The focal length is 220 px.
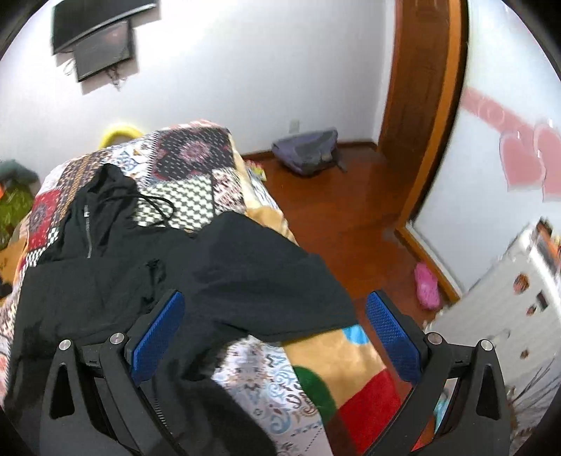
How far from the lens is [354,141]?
1799mm

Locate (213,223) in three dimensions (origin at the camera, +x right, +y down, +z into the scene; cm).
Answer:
(-9.2, -1.3, 32.1)

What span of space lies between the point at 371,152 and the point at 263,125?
3.404ft

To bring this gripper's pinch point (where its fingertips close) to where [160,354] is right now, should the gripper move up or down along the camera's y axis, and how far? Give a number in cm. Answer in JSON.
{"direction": "down", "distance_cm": 1.8}

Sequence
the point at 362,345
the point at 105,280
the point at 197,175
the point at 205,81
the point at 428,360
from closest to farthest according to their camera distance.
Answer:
the point at 428,360
the point at 362,345
the point at 105,280
the point at 197,175
the point at 205,81

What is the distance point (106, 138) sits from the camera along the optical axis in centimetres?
100.4

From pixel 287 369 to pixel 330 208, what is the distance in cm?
112.2

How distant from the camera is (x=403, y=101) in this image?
128.2 cm

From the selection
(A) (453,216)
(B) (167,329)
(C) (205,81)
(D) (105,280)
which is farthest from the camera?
(C) (205,81)

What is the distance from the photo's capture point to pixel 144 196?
43.5 centimetres

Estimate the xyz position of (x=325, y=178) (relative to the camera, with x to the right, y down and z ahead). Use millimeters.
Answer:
(357, -363, 1433)

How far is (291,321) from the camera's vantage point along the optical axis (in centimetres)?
21.2

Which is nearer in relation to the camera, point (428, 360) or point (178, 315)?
point (428, 360)

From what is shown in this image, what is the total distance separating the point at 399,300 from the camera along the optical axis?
818 mm

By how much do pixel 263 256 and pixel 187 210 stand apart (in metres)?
0.265

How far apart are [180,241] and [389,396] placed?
0.387 metres

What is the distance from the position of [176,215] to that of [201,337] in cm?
34.3

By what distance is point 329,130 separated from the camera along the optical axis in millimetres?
1371

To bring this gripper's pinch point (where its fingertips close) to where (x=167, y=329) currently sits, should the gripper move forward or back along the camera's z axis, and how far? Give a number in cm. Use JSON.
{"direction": "back", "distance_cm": 4.4}

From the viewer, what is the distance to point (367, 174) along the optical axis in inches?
59.57

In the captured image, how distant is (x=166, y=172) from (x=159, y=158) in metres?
0.069

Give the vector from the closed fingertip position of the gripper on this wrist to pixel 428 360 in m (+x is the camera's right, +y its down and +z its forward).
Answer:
(0.056, 0.011, -0.076)

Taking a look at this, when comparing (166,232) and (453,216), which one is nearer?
(166,232)

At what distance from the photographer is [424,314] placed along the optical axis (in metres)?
0.753

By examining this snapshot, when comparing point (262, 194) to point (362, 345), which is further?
point (262, 194)

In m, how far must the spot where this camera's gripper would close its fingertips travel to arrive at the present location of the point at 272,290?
0.121

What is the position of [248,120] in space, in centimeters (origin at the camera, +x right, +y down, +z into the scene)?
(-17.6, -77.5, 136.9)
